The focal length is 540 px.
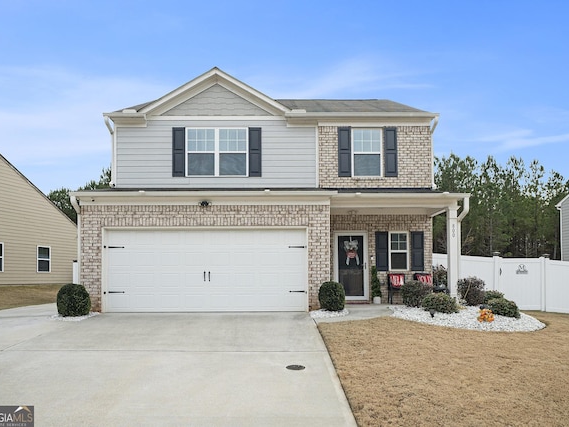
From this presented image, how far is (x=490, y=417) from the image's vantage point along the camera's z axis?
660cm

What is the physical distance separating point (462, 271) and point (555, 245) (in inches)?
796

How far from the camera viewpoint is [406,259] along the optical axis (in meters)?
16.2

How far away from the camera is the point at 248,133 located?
15550 mm

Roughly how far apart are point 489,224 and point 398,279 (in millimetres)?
19514

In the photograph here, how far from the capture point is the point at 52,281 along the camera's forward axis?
27.0 metres

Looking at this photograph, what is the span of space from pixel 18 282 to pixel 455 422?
75.7ft

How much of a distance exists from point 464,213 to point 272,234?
526 centimetres

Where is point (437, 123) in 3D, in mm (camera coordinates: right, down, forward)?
(4564, -2686, 16142)

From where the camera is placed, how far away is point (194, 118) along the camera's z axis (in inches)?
614

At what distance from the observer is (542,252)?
117 feet

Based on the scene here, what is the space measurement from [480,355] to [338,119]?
8.56 meters

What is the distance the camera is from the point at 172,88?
15470 millimetres

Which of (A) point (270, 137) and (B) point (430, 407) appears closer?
(B) point (430, 407)

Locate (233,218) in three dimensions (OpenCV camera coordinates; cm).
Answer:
(-132, 13, 1403)

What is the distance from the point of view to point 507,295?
54.2 feet

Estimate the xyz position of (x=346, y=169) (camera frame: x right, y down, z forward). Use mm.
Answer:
(1812, -1287, 15842)

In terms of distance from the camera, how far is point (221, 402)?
7.04 metres

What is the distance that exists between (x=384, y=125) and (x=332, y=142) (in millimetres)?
1656

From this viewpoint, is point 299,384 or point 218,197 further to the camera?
point 218,197

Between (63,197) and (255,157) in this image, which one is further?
(63,197)

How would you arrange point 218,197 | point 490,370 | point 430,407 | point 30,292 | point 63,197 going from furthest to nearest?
point 63,197 → point 30,292 → point 218,197 → point 490,370 → point 430,407

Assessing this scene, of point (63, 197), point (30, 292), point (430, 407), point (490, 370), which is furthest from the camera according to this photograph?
point (63, 197)
